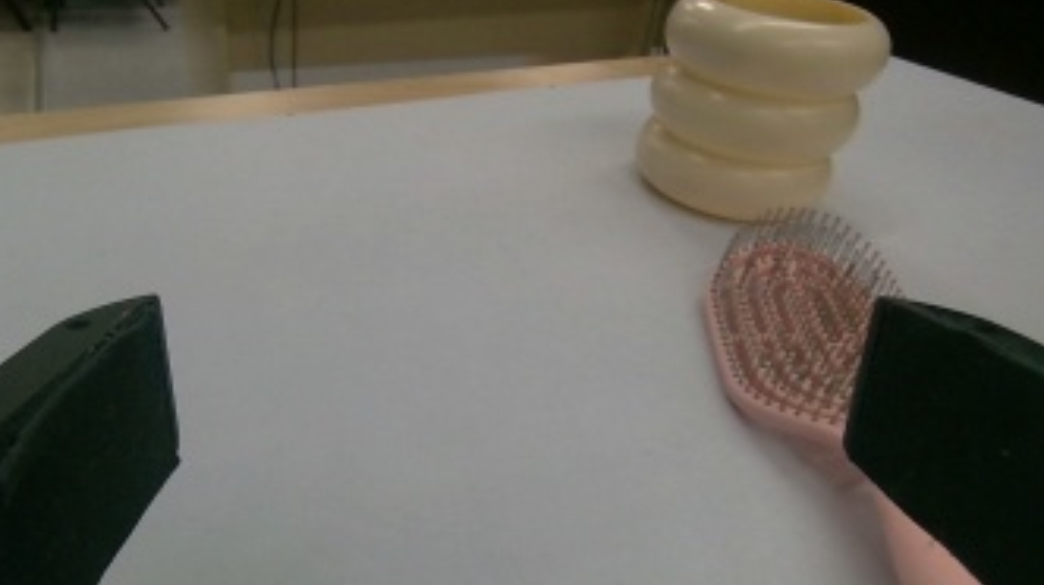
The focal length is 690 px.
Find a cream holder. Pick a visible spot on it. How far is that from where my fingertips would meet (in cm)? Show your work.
Where the fingertips would meet: at (498, 320), depth ~ 11.2 cm
Cream holder: at (781, 48), depth ~ 30.4 cm
Forward = object depth - fingertip depth = 30.4 - 11.2 = 19.2 cm
Right of the fingertips ~ 14.4 cm
Down from the fingertips ~ -11.8 cm
Distance = sqrt(forward**2 + right**2 + down**2) = sqrt(19.2**2 + 14.4**2 + (-11.8)**2) = 26.7 cm
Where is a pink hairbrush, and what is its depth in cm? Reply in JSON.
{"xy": [800, 281], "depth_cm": 29.6}
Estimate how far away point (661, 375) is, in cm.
25.3
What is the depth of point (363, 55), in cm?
161.3
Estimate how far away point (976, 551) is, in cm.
7.7
